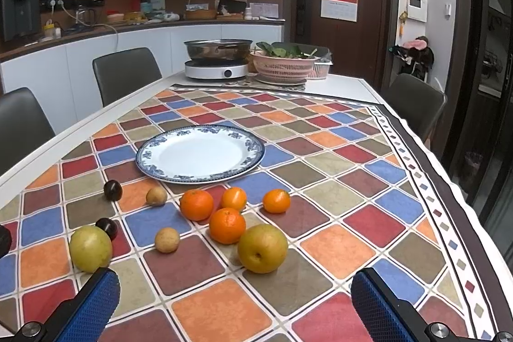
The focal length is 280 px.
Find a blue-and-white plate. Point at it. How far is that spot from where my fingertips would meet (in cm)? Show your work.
Where the fingertips would meet: pixel (238, 263), depth ≈ 12.9 cm
Blue-and-white plate: pixel (199, 154), depth ≈ 48.4 cm
Forward = object depth - fingertip depth = 48.4 - 12.9 = 35.5 cm
Right of the fingertips ≈ -6.3 cm
Down from the fingertips ≈ -9.1 cm
Distance = sqrt(forward^2 + right^2 + down^2) = sqrt(35.5^2 + (-6.3)^2 + (-9.1)^2) = 37.2 cm
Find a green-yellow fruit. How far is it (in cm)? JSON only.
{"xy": [90, 247], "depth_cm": 24.9}
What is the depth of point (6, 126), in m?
0.717
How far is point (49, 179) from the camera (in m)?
0.422
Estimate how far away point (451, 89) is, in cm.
145.1
